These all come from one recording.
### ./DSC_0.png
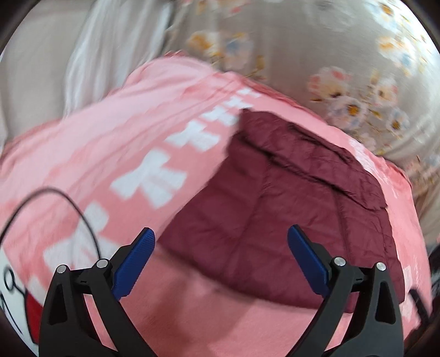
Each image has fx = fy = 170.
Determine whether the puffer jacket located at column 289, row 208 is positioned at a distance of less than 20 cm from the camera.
No
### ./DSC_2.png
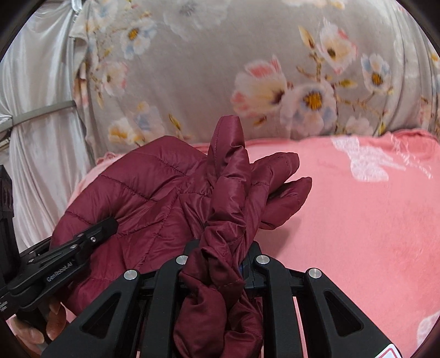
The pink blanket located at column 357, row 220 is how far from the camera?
Approx. 19.9 cm
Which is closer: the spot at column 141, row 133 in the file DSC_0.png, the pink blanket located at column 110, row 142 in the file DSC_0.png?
The pink blanket located at column 110, row 142 in the file DSC_0.png
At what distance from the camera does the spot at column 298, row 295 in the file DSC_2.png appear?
Approx. 6.3 cm
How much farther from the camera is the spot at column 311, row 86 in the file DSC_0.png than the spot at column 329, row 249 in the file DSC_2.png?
37.6 cm
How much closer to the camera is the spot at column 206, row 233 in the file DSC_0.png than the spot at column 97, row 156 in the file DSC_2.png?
43.1 cm
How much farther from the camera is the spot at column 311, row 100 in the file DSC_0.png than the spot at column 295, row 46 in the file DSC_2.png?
28.1 cm
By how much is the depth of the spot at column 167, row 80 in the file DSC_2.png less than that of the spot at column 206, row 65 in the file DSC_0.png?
17.6 cm
